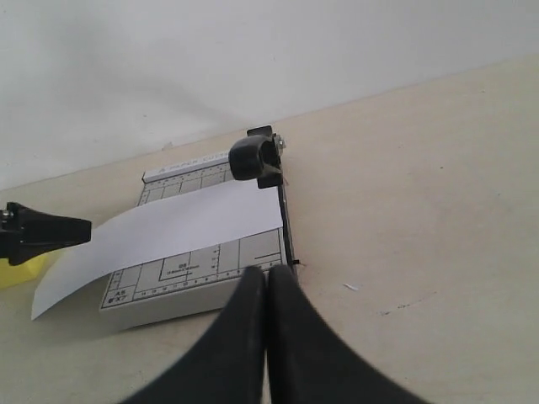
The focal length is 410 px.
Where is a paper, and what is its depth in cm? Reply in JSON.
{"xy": [229, 210], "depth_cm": 44.7}
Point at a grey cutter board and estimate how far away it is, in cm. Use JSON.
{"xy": [194, 282], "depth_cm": 37.5}
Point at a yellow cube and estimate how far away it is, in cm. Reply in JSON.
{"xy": [34, 267], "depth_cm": 51.5}
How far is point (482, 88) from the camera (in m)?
0.577
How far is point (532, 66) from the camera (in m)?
0.591
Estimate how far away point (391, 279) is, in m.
0.365
